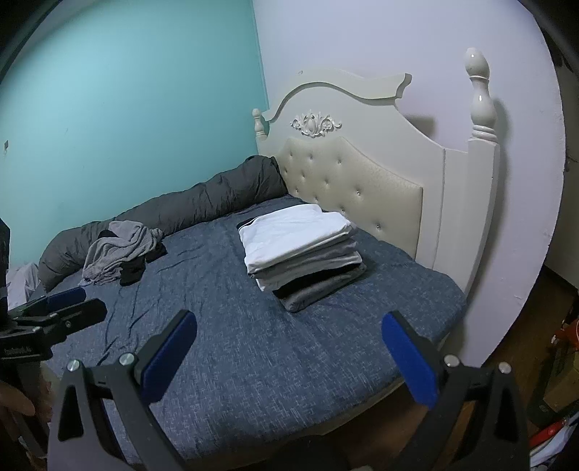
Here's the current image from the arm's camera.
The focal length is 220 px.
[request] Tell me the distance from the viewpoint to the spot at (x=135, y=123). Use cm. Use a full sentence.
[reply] Along the camera's viewing axis, the spot at (x=135, y=123) is 94.7 centimetres out.
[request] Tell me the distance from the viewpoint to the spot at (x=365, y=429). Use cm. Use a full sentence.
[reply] Along the camera's viewing axis, the spot at (x=365, y=429) is 60.3 centimetres out.
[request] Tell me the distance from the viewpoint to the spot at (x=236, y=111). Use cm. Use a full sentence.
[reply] Along the camera's viewing axis, the spot at (x=236, y=111) is 119.0 centimetres out.
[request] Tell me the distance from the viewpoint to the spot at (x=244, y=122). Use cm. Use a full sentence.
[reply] Along the camera's viewing axis, the spot at (x=244, y=122) is 124.0 centimetres out.
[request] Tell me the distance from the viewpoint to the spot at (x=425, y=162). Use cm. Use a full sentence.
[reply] Along the camera's viewing axis, the spot at (x=425, y=162) is 42.6 centimetres out.
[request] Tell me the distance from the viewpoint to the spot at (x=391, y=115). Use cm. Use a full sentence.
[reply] Along the camera's viewing axis, the spot at (x=391, y=115) is 44.9 centimetres out.
